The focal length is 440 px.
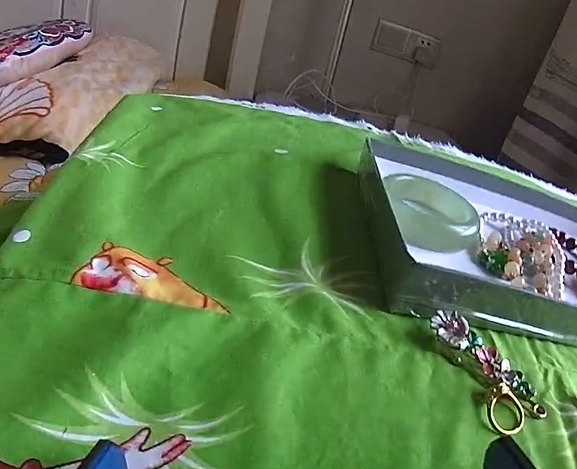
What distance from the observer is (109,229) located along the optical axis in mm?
219

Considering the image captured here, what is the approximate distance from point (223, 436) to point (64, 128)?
2.136ft

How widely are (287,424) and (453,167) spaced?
10.73 inches

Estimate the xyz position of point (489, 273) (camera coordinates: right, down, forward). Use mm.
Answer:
(130, 21, 260)

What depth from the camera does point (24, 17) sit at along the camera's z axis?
0.883 meters

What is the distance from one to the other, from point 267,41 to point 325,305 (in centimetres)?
95.3

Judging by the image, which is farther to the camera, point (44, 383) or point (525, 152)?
point (525, 152)

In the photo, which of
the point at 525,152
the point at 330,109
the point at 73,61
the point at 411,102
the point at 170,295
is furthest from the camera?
the point at 411,102

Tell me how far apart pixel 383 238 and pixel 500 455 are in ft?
0.519

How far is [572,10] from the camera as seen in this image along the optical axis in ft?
2.396

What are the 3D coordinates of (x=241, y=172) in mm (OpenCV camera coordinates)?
(-33, -44, 305)

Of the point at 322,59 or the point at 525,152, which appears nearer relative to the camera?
the point at 525,152

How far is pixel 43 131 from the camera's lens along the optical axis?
24.35 inches

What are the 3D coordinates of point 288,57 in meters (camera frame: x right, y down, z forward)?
(-0.003, -0.445, 1.026)

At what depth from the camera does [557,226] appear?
360 millimetres

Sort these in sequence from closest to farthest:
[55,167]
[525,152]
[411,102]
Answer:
1. [55,167]
2. [525,152]
3. [411,102]

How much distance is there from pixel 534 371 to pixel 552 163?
78.0cm

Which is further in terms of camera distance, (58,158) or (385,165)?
(58,158)

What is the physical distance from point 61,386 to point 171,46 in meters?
1.008

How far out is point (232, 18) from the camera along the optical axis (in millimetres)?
949

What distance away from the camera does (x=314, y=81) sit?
100.9 centimetres

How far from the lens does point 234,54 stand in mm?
982

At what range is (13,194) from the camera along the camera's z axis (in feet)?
1.776
